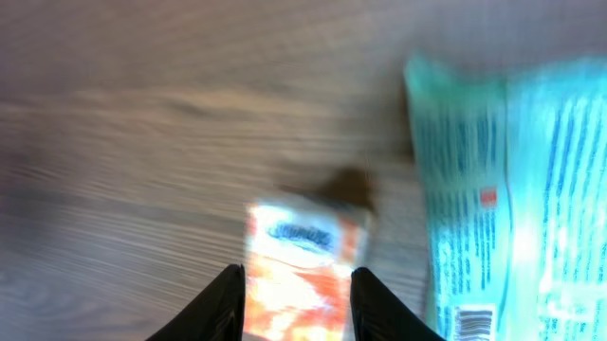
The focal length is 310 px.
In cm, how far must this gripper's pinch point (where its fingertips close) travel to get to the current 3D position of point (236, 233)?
8.8

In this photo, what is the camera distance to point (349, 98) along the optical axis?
0.135 meters

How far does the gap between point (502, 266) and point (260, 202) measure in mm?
112

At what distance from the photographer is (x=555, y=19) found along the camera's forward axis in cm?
10.3

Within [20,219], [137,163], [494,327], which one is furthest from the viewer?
[20,219]

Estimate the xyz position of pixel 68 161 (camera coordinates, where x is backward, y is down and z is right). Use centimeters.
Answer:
(-21.8, -0.5, -16.6)

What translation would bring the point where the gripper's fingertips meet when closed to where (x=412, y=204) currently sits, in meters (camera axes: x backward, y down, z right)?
(-0.040, -0.019, 0.049)

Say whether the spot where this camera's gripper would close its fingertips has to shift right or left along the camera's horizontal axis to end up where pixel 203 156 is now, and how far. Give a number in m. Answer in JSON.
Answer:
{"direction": "left", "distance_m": 0.054}

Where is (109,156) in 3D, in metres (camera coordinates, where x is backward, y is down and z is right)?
(-0.201, -0.008, -0.126)

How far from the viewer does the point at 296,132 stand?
0.148m

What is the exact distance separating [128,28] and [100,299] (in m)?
0.207

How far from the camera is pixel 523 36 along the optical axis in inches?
4.24

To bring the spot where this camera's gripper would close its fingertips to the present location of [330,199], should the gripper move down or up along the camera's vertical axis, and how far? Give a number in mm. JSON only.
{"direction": "up", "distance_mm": 20}

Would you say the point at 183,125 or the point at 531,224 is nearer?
the point at 531,224

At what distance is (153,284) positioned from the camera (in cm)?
21.4

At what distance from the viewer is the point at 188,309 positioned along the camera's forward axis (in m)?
0.066

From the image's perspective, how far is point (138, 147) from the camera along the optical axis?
189 mm

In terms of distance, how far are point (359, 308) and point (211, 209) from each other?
4.72 inches

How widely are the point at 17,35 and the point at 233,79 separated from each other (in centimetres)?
17.4

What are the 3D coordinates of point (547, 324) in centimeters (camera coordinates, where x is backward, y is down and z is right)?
(-11.9, 6.1, 9.7)

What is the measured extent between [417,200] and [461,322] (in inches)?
2.16

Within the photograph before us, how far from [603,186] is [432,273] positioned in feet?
0.227

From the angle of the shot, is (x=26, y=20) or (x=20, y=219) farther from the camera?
(x=20, y=219)

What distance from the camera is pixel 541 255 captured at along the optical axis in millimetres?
115

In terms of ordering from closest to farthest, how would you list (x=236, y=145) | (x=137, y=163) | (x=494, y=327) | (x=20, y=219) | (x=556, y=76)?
1. (x=556, y=76)
2. (x=494, y=327)
3. (x=236, y=145)
4. (x=137, y=163)
5. (x=20, y=219)

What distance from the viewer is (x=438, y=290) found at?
0.437 feet

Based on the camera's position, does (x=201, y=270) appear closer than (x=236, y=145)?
No
